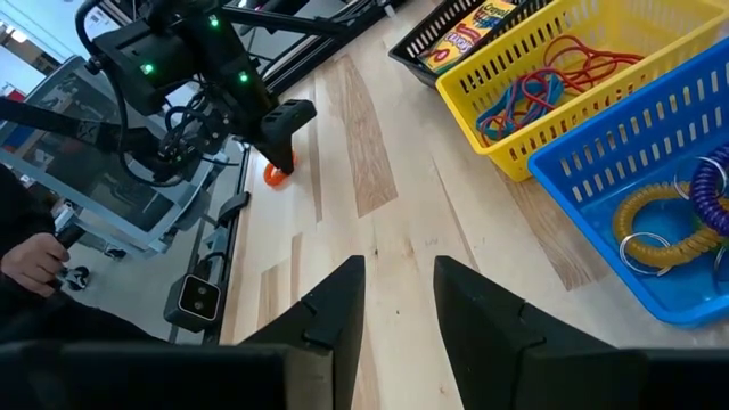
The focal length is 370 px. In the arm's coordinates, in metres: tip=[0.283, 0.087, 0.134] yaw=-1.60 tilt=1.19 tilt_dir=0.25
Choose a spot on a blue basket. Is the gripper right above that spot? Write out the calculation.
Blue basket: pixel (638, 171)
Going straight down, the gripper lands at: (540, 396)
Gap right in the image ≈ 0.097 m
Gap up in the image ≈ 0.112 m
Image right, in the arm's axes = (cos(yaw), sin(yaw)) = (cos(-1.60), sin(-1.60)) = (-0.029, -1.000)
Image up, in the arm's axes = (-sin(yaw), cos(yaw)) = (1.000, -0.029)
Move = gap right · image right + gap up · image up = 0.097 · (-0.029, -1.000) + 0.112 · (1.000, -0.029) = (0.109, -0.100) m
New position = tip + move = (0.283, 0.087) + (0.109, -0.100) = (0.392, -0.013) m
Length of the move = √(0.109² + (-0.100)²) = 0.148 m
Lined up (within 0.02 m)? 0.148 ≥ 0.02, so no
